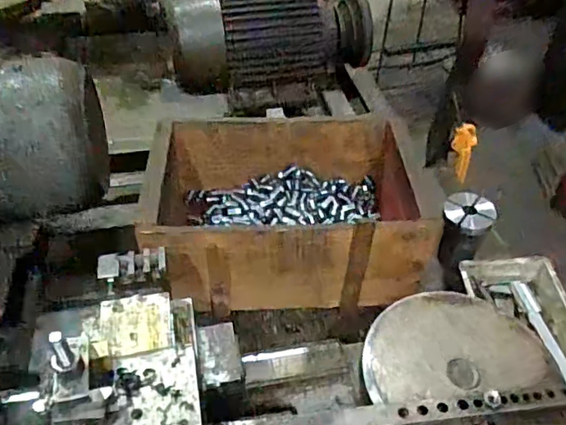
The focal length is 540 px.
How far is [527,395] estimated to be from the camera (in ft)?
1.60

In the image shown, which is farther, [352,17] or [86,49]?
[86,49]

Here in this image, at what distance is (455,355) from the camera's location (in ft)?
1.73

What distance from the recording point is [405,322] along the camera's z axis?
0.55 metres

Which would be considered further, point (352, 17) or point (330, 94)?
point (330, 94)

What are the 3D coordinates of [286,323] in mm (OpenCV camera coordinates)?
(5, 147, 716)

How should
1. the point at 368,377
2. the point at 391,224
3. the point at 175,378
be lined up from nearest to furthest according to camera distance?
1. the point at 175,378
2. the point at 368,377
3. the point at 391,224

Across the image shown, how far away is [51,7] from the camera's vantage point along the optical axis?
45.62 inches

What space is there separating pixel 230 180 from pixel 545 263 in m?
0.47

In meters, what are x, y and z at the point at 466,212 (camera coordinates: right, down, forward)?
(0.254, -0.001, 0.749)

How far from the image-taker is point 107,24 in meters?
1.14

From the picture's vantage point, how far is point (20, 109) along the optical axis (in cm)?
59.3

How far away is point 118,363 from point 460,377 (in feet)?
1.02

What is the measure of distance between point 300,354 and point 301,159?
36.4 centimetres

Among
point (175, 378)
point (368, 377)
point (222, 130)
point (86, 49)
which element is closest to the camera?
point (175, 378)

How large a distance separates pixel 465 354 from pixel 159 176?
40.7cm

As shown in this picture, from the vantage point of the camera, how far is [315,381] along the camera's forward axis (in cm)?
53.9

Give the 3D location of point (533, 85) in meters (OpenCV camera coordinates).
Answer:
(1.055, -0.534, 2.272)

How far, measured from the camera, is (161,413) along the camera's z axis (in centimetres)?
42.1

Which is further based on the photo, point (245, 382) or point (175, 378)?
point (245, 382)

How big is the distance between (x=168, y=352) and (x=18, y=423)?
0.627 ft

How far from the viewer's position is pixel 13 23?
117.5 cm

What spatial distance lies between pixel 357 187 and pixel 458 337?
35.2 centimetres
